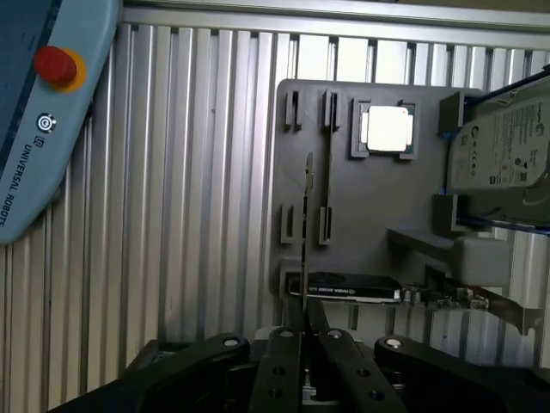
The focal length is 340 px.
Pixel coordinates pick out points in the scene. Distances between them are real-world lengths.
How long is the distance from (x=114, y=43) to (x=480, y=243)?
1.200 ft

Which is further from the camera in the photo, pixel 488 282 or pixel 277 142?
pixel 277 142

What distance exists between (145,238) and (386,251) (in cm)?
24.4

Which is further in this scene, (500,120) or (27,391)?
(27,391)

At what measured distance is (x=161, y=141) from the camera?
341 millimetres

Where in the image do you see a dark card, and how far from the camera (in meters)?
(352, 288), 0.269 meters

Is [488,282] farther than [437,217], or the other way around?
[437,217]

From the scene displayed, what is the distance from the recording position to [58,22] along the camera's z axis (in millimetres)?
291

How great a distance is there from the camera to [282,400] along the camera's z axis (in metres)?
0.073

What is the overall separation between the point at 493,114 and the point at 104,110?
0.355m

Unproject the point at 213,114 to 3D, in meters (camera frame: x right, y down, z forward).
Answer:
(-0.062, -0.098, 0.344)

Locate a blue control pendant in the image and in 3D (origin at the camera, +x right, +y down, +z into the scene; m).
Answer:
(34,129), at (-0.213, -0.072, 0.298)

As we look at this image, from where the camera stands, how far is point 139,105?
33.9cm

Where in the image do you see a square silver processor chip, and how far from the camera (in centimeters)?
[387,129], 32.1 centimeters

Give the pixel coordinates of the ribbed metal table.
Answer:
[198,172]

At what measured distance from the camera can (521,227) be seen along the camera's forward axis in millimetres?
240

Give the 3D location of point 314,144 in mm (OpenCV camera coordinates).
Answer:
(39, -66, 335)

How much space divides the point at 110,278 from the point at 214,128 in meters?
0.186

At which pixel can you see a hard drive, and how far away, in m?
(498, 146), 0.259 m

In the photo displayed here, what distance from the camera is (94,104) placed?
13.31 inches

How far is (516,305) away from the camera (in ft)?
0.756

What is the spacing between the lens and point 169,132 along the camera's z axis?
34.3 centimetres

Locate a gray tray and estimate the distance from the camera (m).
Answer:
(378, 216), 0.338 m
